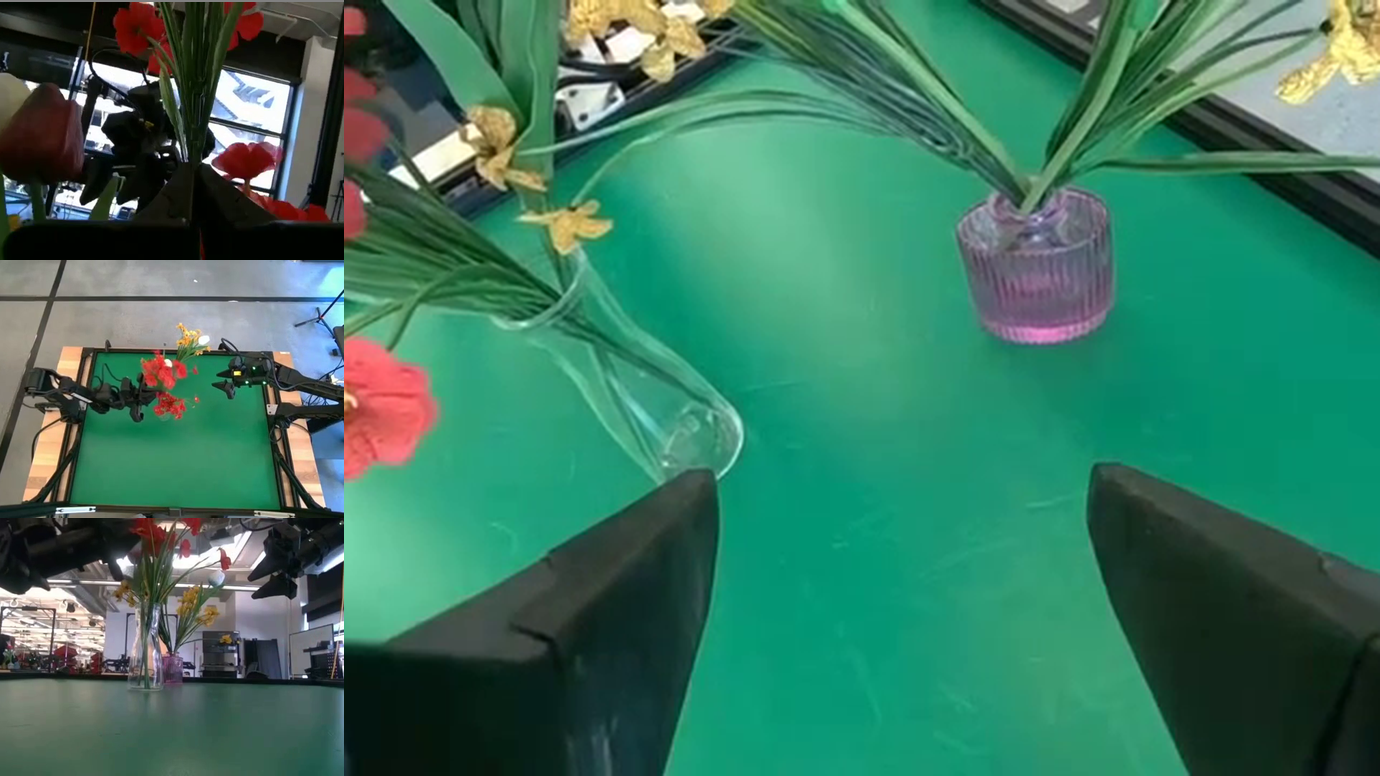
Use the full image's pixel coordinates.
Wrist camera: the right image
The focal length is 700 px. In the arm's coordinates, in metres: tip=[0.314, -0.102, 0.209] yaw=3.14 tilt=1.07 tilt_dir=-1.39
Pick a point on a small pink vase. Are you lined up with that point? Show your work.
Small pink vase: pixel (1035, 263)
Where the gripper would land if it went straight down: (1032, 751)
Error right in the picture ≈ 0.042 m
Error up in the picture ≈ 0.188 m
Picture right, in the arm's axes = (cos(yaw), sin(yaw)) = (cos(3.14), sin(3.14)) = (-1.000, 0.002)
Picture up, in the arm's axes = (-sin(yaw), cos(yaw)) = (-0.002, -1.000)
Move = error right * picture right + error up * picture up = 0.042 * (-1.000, 0.002) + 0.188 * (-0.002, -1.000) = (-0.042, -0.188) m
Goal = tip + move = (0.314, -0.102) + (-0.042, -0.188) = (0.272, -0.290) m
Distance to move = sqrt((-0.042)^2 + (-0.188)^2) = 0.193 m
Lined up (within 0.02 m)? 0.193 >= 0.02, so no
